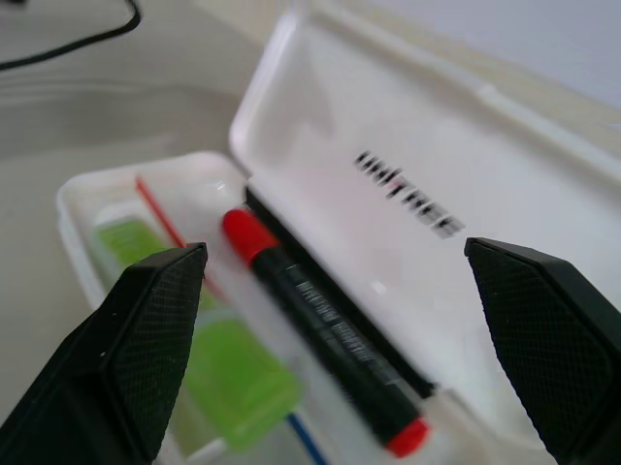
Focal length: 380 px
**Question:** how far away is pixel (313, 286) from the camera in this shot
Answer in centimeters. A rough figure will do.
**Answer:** 16 cm.

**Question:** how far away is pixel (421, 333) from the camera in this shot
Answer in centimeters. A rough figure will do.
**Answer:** 15 cm.

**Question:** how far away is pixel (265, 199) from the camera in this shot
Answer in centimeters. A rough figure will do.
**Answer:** 19 cm.

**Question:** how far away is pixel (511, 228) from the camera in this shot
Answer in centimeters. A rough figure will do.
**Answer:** 13 cm.

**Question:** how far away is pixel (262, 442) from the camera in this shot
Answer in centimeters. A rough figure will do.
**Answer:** 12 cm.

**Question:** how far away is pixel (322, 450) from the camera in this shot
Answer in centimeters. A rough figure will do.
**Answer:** 12 cm.

